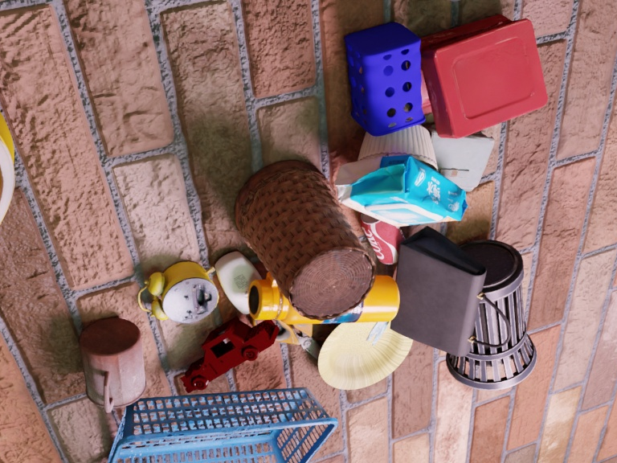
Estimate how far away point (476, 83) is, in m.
0.942
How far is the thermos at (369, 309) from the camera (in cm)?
114.2
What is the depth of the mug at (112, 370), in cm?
108.0
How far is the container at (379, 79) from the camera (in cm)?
97.4
